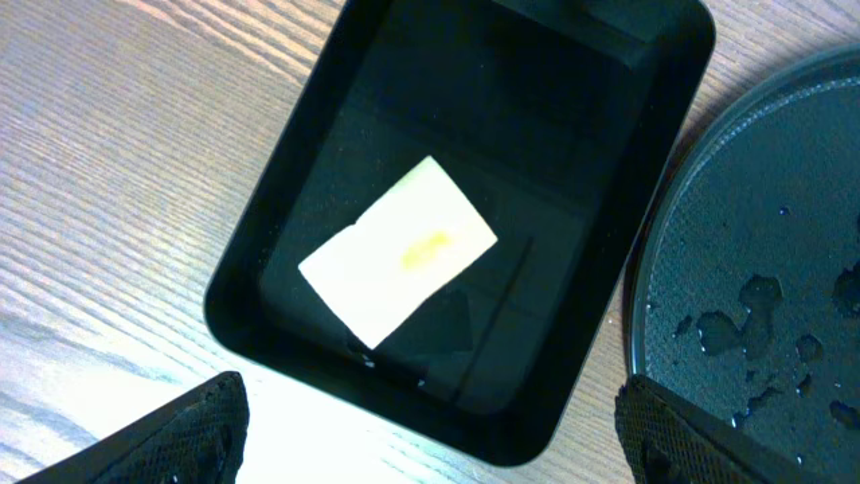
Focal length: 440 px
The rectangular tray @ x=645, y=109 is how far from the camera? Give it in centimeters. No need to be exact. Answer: I'd estimate 27 centimeters.
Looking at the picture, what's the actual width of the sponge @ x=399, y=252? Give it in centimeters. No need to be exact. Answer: About 5 centimeters across.
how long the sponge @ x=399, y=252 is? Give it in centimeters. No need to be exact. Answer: 9 centimeters or so.
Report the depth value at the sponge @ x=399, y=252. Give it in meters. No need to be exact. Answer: About 0.22 meters from the camera.
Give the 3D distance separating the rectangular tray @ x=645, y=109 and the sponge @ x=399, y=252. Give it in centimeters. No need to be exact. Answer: The distance is about 18 centimeters.
